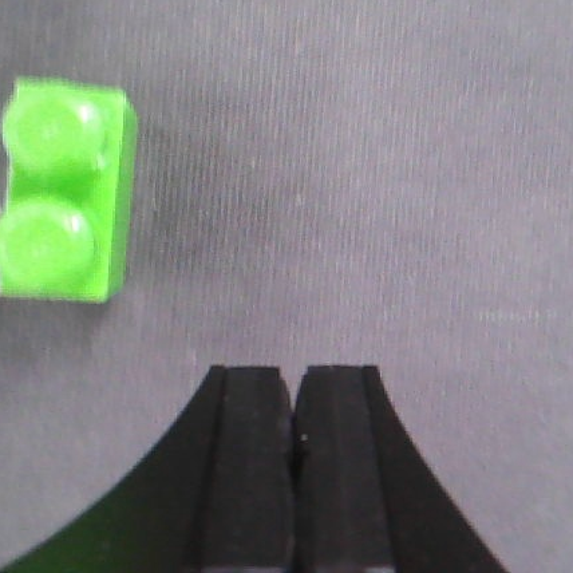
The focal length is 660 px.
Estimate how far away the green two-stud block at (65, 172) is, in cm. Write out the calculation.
Actual size ~ 6.2 cm
Endpoints: (53, 298), (74, 83)
Size in the image = sqrt((74 - 53)**2 + (298 - 83)**2) = 216 px
Distance from the camera = focal length * actual size / size in the image = 660 * 6.2 / 216 = 18.9 cm
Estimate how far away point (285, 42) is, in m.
0.241
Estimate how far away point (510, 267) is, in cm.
24.6
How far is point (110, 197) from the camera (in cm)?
20.0
